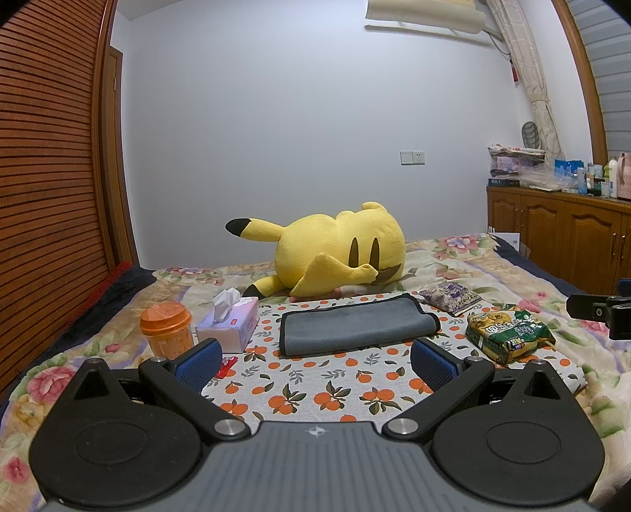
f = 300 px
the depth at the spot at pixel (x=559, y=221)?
3.8 feet

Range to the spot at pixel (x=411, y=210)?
6.2 feet

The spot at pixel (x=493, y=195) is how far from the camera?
5.8 feet

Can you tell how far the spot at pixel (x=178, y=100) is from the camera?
5.2 feet

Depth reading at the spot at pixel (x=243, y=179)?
5.8 feet

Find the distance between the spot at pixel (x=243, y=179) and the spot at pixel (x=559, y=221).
6.2 feet

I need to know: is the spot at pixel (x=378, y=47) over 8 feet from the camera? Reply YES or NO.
NO

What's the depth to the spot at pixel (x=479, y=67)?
5.1 feet

